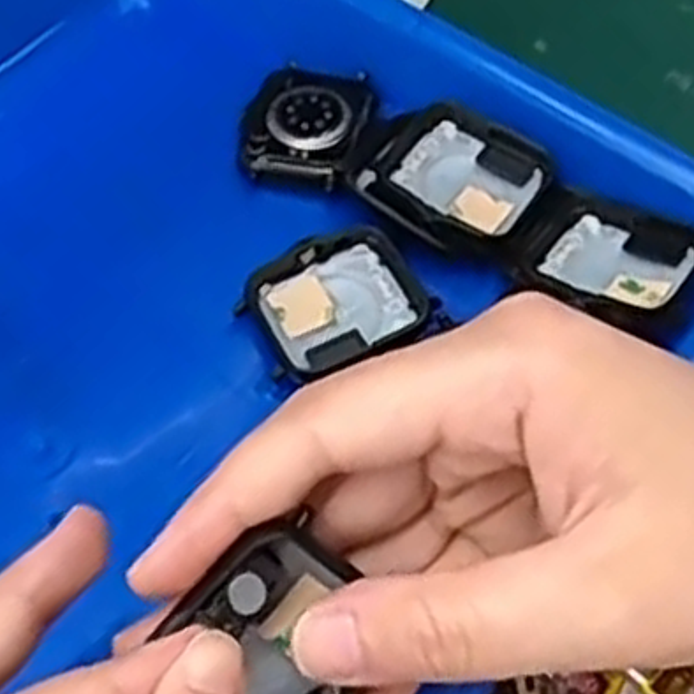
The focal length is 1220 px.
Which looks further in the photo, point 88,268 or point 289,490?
point 88,268

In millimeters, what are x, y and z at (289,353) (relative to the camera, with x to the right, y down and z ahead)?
(-15, 1, 319)

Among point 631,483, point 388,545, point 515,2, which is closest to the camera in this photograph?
point 631,483

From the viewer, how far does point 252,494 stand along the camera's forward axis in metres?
0.216

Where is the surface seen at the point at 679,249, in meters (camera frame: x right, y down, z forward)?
(0.088, -0.026, 0.324)

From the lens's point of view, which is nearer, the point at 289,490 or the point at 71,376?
the point at 289,490

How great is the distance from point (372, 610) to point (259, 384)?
10.9 centimetres

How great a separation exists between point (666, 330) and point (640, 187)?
0.047 metres

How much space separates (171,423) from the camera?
0.310m

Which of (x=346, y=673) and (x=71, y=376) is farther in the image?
(x=71, y=376)

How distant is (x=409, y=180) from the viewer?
339 millimetres

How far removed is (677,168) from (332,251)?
0.096 m

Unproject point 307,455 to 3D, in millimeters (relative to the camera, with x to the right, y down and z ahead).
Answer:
(-7, 19, 215)

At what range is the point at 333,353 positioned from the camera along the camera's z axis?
0.319m

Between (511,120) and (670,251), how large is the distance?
0.060 metres

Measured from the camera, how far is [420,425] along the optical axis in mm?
215

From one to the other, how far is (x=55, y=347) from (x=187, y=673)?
0.462 feet

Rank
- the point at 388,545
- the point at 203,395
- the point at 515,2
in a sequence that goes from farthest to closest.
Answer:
the point at 515,2 > the point at 203,395 > the point at 388,545

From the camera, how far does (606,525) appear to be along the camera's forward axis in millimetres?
212

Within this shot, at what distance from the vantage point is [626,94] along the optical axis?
40.5 centimetres

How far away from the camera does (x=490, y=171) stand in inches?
13.53

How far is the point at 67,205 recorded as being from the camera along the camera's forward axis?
13.81 inches

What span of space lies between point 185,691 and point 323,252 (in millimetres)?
154
